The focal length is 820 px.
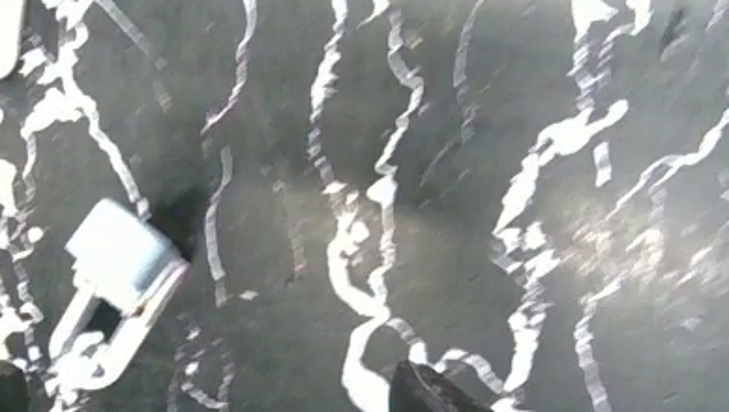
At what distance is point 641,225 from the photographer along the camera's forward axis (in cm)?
25.2

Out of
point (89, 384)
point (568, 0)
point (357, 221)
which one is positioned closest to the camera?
point (568, 0)

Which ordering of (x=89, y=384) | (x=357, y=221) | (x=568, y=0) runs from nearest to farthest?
1. (x=568, y=0)
2. (x=357, y=221)
3. (x=89, y=384)

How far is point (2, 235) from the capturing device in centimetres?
27.7

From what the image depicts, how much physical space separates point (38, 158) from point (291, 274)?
0.314ft

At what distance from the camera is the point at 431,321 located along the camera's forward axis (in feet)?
0.874

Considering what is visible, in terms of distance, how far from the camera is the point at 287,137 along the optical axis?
25.7 cm

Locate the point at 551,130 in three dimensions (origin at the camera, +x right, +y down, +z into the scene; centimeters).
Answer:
(5.3, -2.1, 24.8)

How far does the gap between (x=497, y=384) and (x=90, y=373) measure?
0.142 m

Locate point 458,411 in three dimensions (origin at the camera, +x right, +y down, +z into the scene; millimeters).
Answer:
(13, 29, 116)

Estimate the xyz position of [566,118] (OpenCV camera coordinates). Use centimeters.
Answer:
(5.7, -2.4, 24.7)

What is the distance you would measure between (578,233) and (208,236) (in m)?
0.116

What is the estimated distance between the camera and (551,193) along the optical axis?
0.828ft

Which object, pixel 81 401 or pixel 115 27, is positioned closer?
pixel 115 27

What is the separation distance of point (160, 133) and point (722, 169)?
16.7cm

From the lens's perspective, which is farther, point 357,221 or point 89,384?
point 89,384

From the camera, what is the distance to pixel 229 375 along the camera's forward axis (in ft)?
0.919

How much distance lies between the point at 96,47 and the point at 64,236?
6.7cm

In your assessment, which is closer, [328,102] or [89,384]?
[328,102]

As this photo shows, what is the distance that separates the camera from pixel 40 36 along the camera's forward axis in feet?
0.847

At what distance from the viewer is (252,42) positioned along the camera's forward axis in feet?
0.825

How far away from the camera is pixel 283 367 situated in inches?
10.89

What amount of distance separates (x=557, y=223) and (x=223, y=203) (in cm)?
10.4
